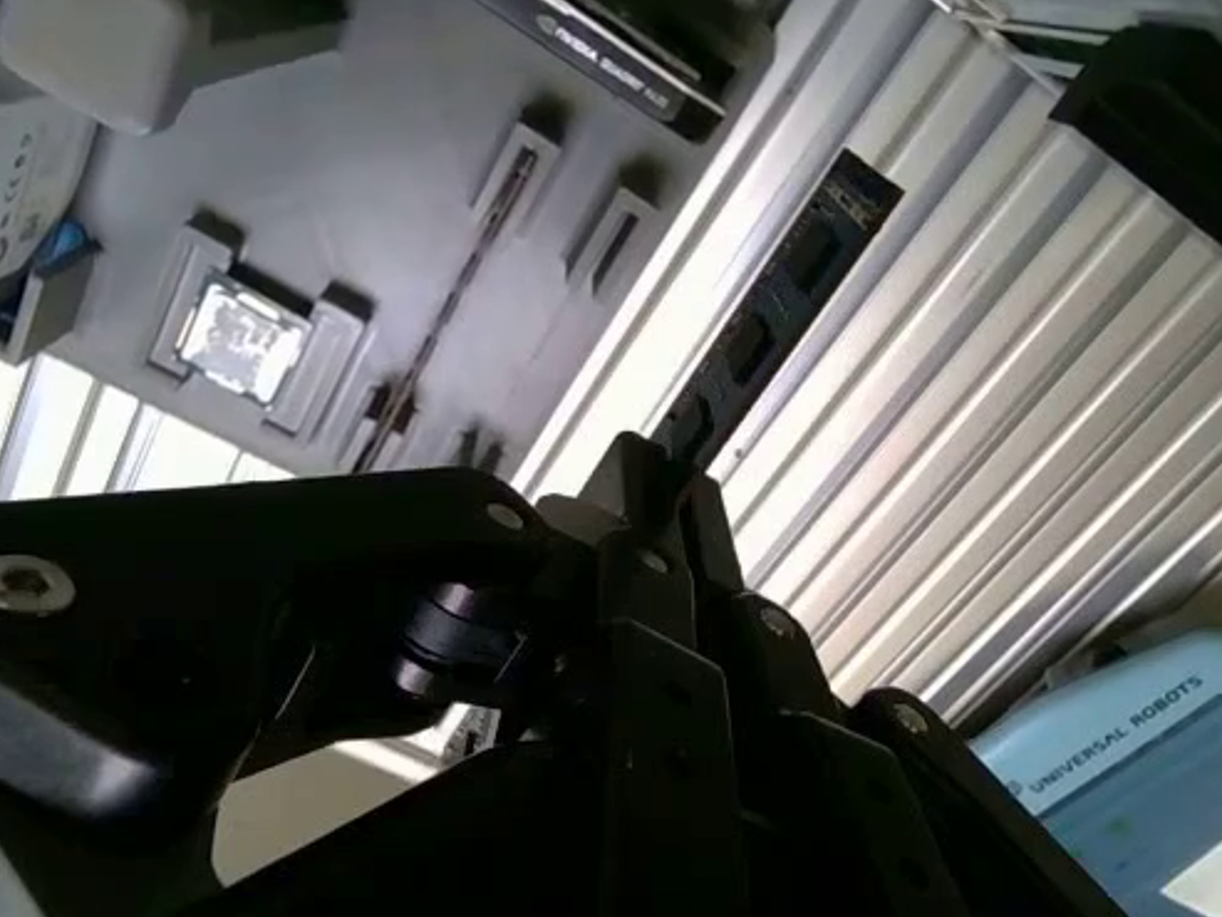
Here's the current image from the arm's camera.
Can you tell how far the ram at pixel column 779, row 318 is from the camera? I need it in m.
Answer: Approx. 0.141 meters.
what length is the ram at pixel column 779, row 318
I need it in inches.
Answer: Approx. 2.0 inches.
